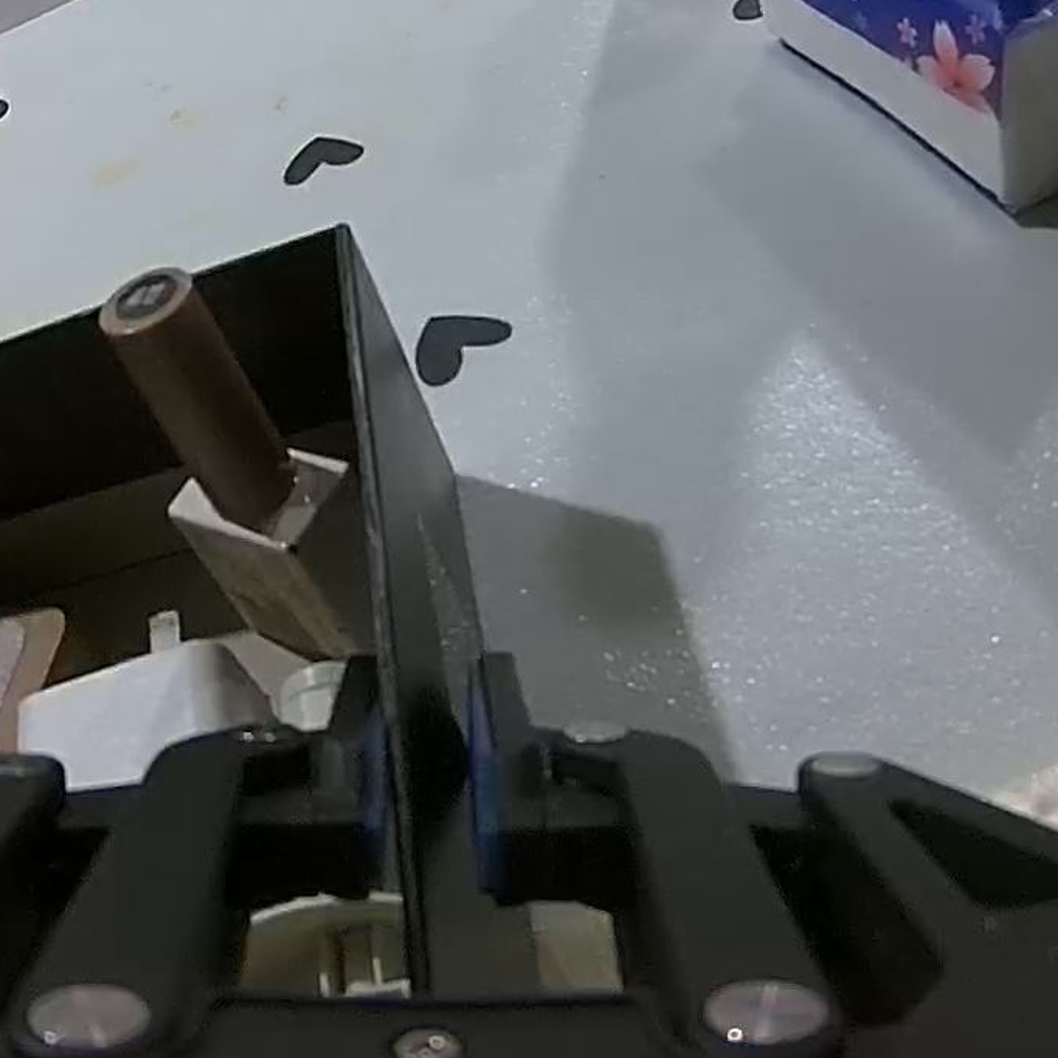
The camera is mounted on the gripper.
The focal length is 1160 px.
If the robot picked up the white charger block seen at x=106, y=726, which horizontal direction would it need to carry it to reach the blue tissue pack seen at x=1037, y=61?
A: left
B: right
B
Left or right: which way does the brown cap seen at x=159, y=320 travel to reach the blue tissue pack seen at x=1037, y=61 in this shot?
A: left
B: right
B
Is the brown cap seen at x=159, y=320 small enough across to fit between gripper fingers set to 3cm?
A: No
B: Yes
B
